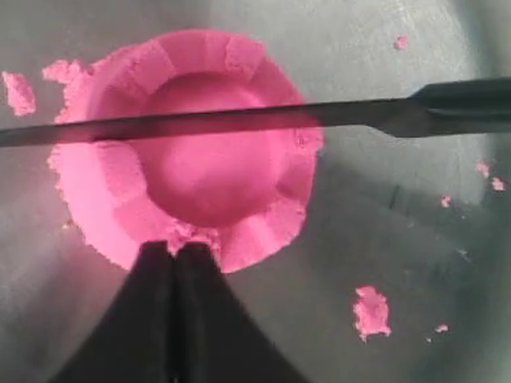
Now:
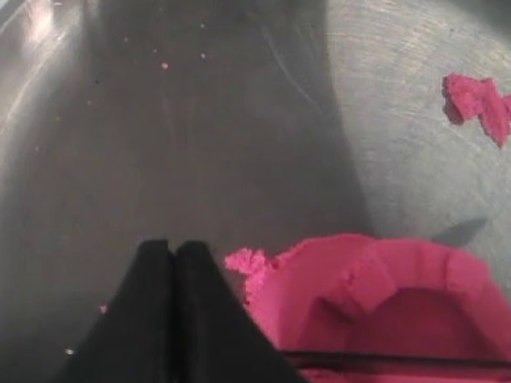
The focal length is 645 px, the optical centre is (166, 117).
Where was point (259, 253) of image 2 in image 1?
[74, 63]
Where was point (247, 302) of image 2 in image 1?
[66, 107]
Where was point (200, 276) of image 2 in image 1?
on the gripper
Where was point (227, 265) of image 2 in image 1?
[45, 76]
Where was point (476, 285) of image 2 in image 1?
[256, 64]
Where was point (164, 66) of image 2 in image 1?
out of view
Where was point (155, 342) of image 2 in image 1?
on the gripper
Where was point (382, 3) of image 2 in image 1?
out of view
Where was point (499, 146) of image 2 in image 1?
out of view
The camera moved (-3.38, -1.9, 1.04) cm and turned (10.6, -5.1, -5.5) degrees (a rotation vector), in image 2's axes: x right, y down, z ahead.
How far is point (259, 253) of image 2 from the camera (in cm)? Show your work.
Same point in image 1: (74, 63)
Lens distortion: small
With the camera's turn undone = (74, 63) rotated by (-10.6, 5.1, 5.5) degrees = (132, 177)
Parallax in x = 132 - 259 = -127 px
Pixels from centre = 132 - 166 = -34 px
Depth = (focal length · move right - pixels from centre · move ahead) / parallax = (645 · (-3.38) - (-34) · 1.04) / (-127) = (-2180.1 - (-35.36)) / (-127) = -2144.74 / (-127) = 16.9 cm
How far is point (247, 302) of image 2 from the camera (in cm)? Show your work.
Same point in image 1: (66, 107)
Lens distortion: small
With the camera's turn undone = (66, 107) rotated by (-10.6, 5.1, 5.5) degrees = (119, 220)
Parallax in x = 119 - 247 = -128 px
Pixels from centre = 119 - 166 = -47 px
Depth = (focal length · move right - pixels from centre · move ahead) / parallax = (645 · (-3.38) - (-47) · 1.04) / (-128) = (-2180.1 - (-48.88)) / (-128) = -2131.22 / (-128) = 16.7 cm
